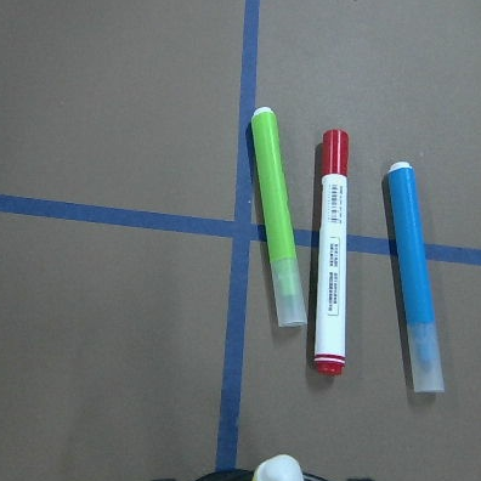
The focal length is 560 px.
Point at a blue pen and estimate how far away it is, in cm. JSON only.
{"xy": [413, 275], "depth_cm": 31.2}
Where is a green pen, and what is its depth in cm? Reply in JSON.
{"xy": [289, 303], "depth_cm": 30.0}
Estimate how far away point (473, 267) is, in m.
0.33
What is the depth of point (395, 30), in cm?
39.5
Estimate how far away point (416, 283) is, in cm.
31.0
